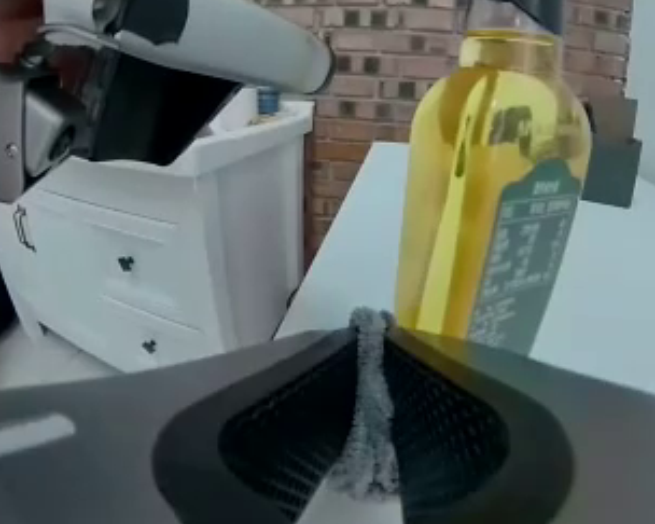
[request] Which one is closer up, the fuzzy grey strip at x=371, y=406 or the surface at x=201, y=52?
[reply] surface at x=201, y=52
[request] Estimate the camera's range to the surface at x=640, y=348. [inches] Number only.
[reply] 6.1
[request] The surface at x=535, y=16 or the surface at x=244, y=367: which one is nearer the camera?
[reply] surface at x=535, y=16
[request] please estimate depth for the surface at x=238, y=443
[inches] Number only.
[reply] 2.7
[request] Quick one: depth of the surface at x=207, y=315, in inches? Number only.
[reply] 23.6
